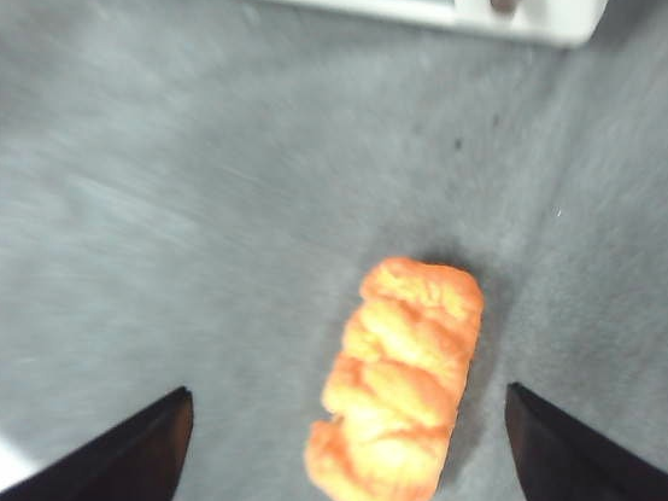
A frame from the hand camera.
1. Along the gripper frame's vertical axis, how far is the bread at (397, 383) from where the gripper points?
Move 4.9 centimetres down.
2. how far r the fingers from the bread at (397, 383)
Distance is 9.9 centimetres.
